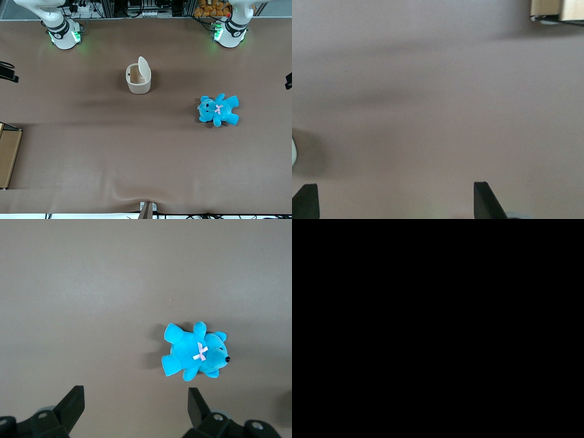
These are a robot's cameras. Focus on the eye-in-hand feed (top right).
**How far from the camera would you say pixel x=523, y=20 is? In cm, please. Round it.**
The depth is 56 centimetres.

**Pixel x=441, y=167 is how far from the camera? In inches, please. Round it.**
It's about 27 inches away.

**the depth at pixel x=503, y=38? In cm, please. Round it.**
I'd say 57 centimetres.

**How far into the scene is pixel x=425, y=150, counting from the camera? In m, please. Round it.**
Estimated at 0.67 metres.

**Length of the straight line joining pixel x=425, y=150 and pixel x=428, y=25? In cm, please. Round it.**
Estimated: 31 centimetres.

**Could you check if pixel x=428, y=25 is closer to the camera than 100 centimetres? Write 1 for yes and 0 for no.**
1

